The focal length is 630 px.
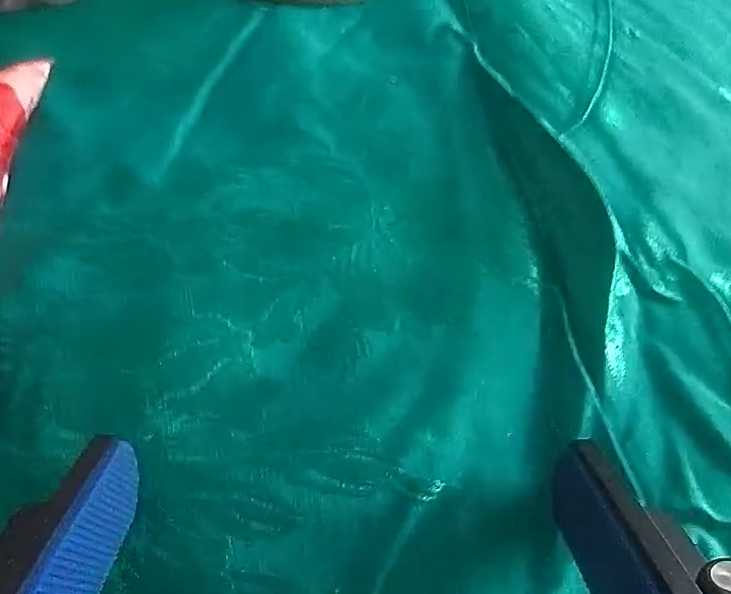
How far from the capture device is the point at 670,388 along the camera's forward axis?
13.6cm

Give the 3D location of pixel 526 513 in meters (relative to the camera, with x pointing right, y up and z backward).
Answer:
(0.032, -0.043, -0.118)

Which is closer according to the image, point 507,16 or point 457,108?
point 457,108

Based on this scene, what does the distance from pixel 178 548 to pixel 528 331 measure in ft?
0.29

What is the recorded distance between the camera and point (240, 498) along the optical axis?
0.12 m

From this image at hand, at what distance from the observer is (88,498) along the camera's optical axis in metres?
0.09

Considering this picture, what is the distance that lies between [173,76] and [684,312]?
0.17 meters

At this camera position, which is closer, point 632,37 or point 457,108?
point 457,108

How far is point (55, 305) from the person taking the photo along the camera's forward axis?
5.53 inches

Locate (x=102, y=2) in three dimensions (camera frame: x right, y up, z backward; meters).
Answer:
(-0.110, 0.124, -0.228)

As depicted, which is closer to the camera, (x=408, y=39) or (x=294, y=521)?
(x=294, y=521)

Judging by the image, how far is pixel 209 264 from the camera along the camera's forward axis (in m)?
0.15

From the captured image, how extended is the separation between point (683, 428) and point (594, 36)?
0.17 meters

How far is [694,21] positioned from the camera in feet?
0.82

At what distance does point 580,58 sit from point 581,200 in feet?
0.29

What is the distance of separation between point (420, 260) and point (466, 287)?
0.044ft

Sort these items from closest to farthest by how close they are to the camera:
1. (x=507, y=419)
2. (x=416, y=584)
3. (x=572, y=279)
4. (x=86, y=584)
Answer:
1. (x=86, y=584)
2. (x=416, y=584)
3. (x=507, y=419)
4. (x=572, y=279)

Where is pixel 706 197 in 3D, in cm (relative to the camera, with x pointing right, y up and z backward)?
(10.8, 3.1, -17.7)

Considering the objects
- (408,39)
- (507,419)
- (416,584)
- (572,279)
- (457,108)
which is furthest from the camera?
(408,39)

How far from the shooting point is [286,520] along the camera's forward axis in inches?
4.54

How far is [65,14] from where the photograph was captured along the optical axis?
22.2cm

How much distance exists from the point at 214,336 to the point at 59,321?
0.04 metres

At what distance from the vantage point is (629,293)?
0.493ft
